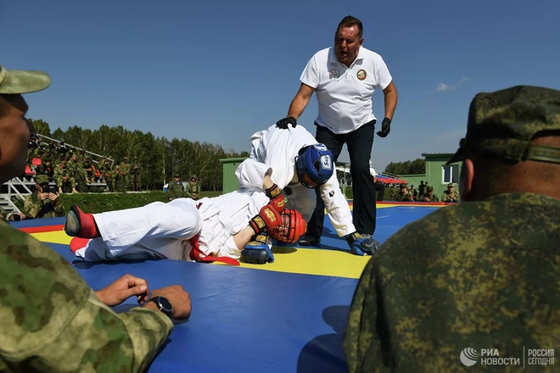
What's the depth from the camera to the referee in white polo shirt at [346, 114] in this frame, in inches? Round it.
about 167 inches
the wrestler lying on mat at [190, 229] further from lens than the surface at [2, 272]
yes
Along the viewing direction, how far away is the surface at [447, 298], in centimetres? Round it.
about 178 centimetres
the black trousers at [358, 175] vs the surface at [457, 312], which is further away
the black trousers at [358, 175]
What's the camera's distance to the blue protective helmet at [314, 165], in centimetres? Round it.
about 367 centimetres
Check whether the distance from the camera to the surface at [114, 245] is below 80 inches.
no
